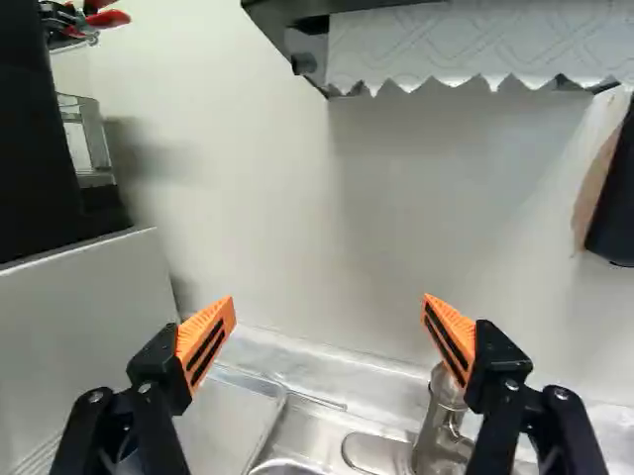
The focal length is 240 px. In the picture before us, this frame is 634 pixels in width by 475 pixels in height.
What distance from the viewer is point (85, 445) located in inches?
3.16

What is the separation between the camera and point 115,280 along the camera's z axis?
34.5cm

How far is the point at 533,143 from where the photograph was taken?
11.03 inches

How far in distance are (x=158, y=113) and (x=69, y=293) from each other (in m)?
0.321

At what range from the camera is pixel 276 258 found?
436 mm

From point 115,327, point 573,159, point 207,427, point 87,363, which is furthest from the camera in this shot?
point 207,427

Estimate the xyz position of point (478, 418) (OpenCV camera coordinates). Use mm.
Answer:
(252, 286, 385)

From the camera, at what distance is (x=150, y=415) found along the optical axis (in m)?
0.091

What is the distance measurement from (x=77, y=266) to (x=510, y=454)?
0.447 meters

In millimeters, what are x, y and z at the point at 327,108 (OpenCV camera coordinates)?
(1, -194, 333)

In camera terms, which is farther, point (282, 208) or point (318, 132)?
point (282, 208)

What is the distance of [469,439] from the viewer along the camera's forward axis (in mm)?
283

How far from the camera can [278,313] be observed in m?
0.474

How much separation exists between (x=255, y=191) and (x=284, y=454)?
0.428 meters

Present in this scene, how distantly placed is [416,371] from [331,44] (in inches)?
18.16

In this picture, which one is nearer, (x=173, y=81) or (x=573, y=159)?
(x=573, y=159)

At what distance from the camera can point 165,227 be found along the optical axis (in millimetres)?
491

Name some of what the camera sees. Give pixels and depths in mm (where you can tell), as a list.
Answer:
- pale wall (258,218): 421 mm
- paper towel (475,45): 124 mm
- coffee maker (45,148)
